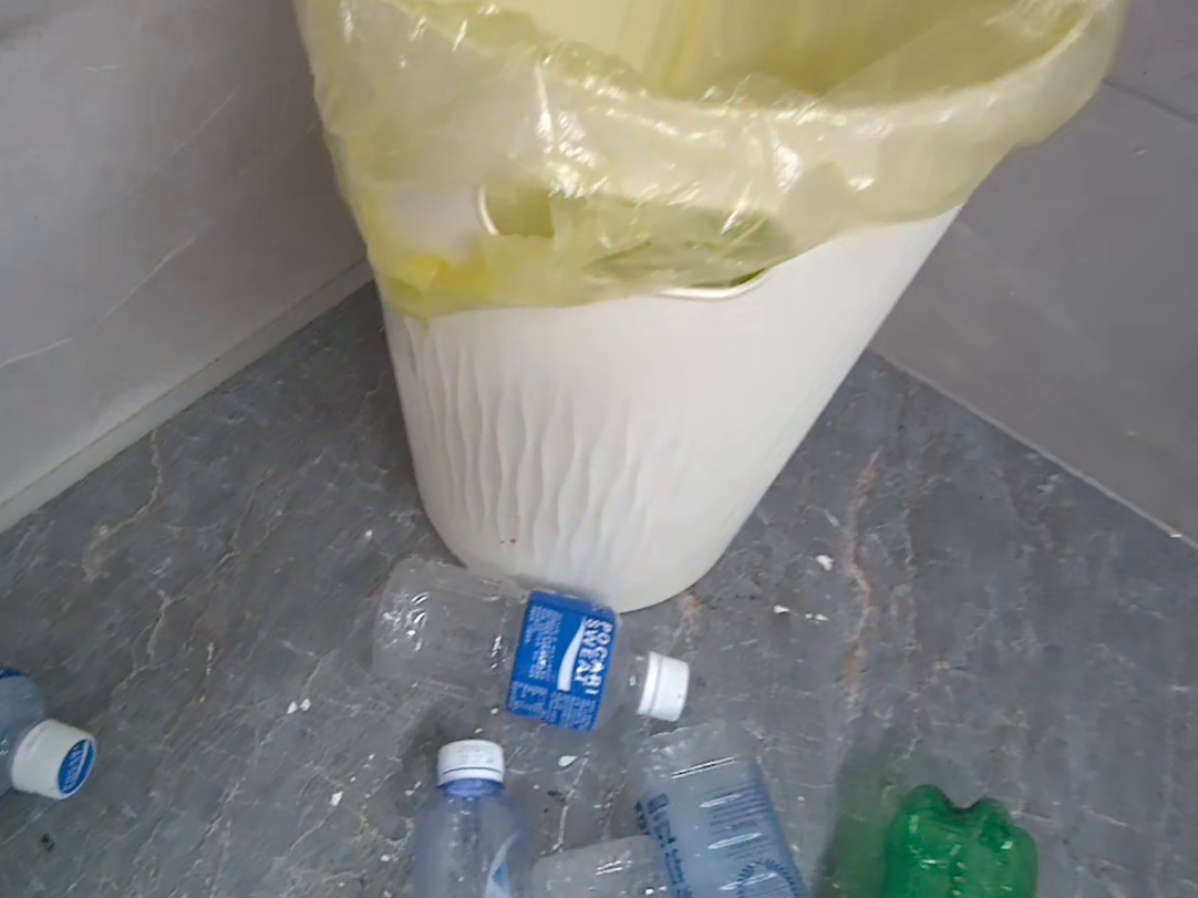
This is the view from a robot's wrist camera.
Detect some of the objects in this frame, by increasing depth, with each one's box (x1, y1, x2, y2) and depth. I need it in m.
- white trash can: [385, 213, 957, 610]; 0.304 m
- clear plastic bottle: [373, 558, 690, 731]; 0.363 m

